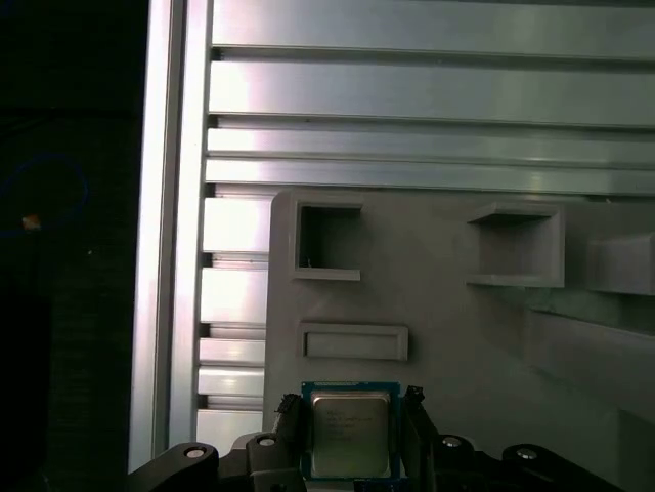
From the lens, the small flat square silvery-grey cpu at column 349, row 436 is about 140 mm away.
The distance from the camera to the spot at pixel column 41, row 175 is 1101 mm.
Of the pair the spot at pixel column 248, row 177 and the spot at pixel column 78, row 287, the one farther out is the spot at pixel column 78, row 287.
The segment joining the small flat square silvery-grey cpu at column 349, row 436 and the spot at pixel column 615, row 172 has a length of 214 mm.
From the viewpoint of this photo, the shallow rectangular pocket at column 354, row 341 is 214 mm away.
